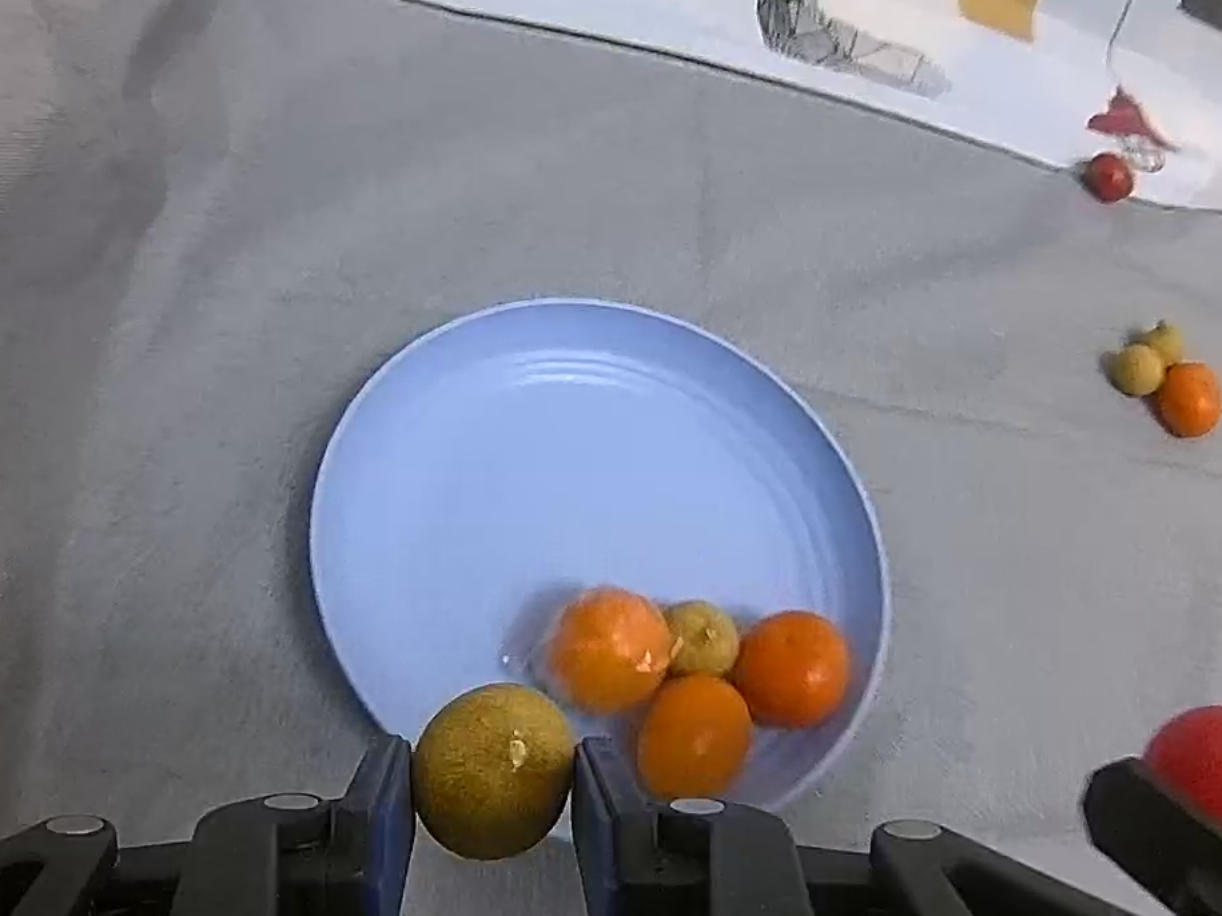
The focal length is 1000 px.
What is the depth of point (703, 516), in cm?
34.6
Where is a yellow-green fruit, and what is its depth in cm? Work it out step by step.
Position in the image: (493, 757)
Edges: (492, 685), (492, 859)
Apparent size = 859 - 685 = 174 px
Real size ≈ 2.5 cm
Depth = focal length × real size / apparent size = 1000 × 2.5 / 174 = 14.4 cm
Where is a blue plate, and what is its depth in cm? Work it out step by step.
Position in the image: (529, 455)
Edges: (317, 483), (888, 593)
Apparent size = √((888 - 317)² + (593 - 483)²) = 581 px
Real size ≈ 19.6 cm
Depth = focal length × real size / apparent size = 1000 × 19.6 / 581 = 33.7 cm
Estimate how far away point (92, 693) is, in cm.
29.0
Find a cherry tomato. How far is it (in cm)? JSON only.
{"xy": [1219, 757], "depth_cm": 14.0}
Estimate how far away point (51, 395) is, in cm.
30.5
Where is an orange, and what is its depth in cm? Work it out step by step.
Position in the image: (796, 666)
Edges: (790, 612), (790, 725)
Apparent size = 725 - 612 = 113 px
Real size ≈ 3.6 cm
Depth = focal length × real size / apparent size = 1000 × 3.6 / 113 = 31.9 cm
